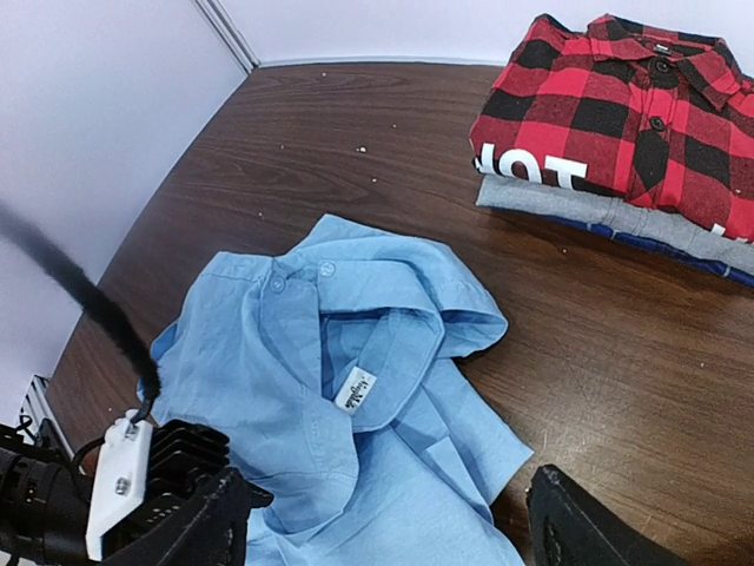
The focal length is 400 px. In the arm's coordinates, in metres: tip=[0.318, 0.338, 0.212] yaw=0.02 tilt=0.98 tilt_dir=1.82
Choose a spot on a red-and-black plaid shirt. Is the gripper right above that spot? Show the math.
Red-and-black plaid shirt: pixel (629, 111)
Where the gripper would land: (474, 489)
Error right in the image: about 0.156 m
Error up in the image: about 0.222 m
Image right, in the arm's axes = (cos(yaw), sin(yaw)) = (cos(0.02), sin(0.02)) = (1.000, 0.020)
Image up, in the arm's axes = (-sin(yaw), cos(yaw)) = (-0.020, 1.000)
Move = error right * image right + error up * image up = 0.156 * (1.000, 0.020) + 0.222 * (-0.020, 1.000) = (0.152, 0.225) m
Target = tip + move = (0.318, 0.338) + (0.152, 0.225) = (0.470, 0.563) m
Length of the move = sqrt(0.152^2 + 0.225^2) = 0.272 m
Lined up (within 0.02 m)? 0.272 >= 0.02, so no
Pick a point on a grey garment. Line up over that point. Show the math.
Grey garment: pixel (511, 193)
Where the gripper would land: (474, 489)
Error right in the image: about 0.055 m
Error up in the image: about 0.206 m
Image right, in the arm's axes = (cos(yaw), sin(yaw)) = (cos(0.02), sin(0.02)) = (1.000, 0.020)
Image up, in the arm's axes = (-sin(yaw), cos(yaw)) = (-0.020, 1.000)
Move = error right * image right + error up * image up = 0.055 * (1.000, 0.020) + 0.206 * (-0.020, 1.000) = (0.051, 0.207) m
Target = tip + move = (0.318, 0.338) + (0.051, 0.207) = (0.369, 0.545) m
Length of the move = sqrt(0.051^2 + 0.207^2) = 0.213 m
Already lined up (within 0.02 m)? 0.213 >= 0.02, so no
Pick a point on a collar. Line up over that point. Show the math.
Collar: pixel (632, 38)
Where the gripper would land: (474, 489)
Error right in the image: about 0.210 m
Error up in the image: about 0.324 m
Image right, in the arm's axes = (cos(yaw), sin(yaw)) = (cos(0.02), sin(0.02)) = (1.000, 0.020)
Image up, in the arm's axes = (-sin(yaw), cos(yaw)) = (-0.020, 1.000)
Move = error right * image right + error up * image up = 0.210 * (1.000, 0.020) + 0.324 * (-0.020, 1.000) = (0.204, 0.328) m
Target = tip + move = (0.318, 0.338) + (0.204, 0.328) = (0.522, 0.666) m
Length of the move = sqrt(0.204^2 + 0.328^2) = 0.386 m
Already lined up (within 0.02 m)? 0.386 >= 0.02, so no
